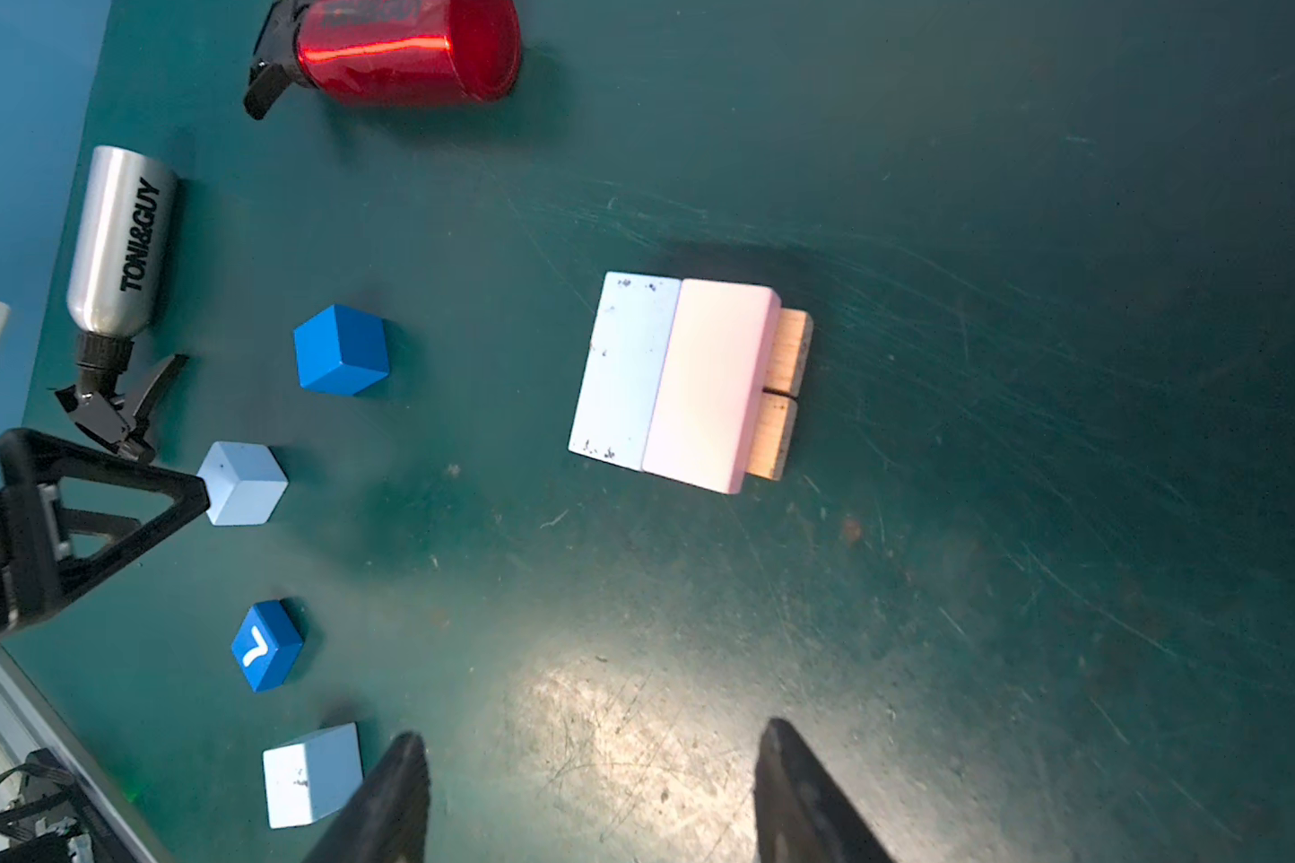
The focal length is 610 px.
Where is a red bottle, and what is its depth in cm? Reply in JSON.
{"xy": [417, 39], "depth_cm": 25.0}
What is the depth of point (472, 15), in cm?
24.9
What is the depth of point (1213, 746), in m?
0.145
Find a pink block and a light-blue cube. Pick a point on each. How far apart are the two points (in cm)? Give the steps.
Pink block: pixel (727, 316), depth ≈ 18.8 cm
Light-blue cube: pixel (243, 476), depth ≈ 31.3 cm
Offset in the image plane ≈ 22.6 cm
Depth offset = 31.3 − 18.8 = 12.5 cm
Distance = √(offset in the image plane² + depth offset²) = √(22.6² + 12.5²) = 25.8 cm
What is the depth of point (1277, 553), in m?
0.143
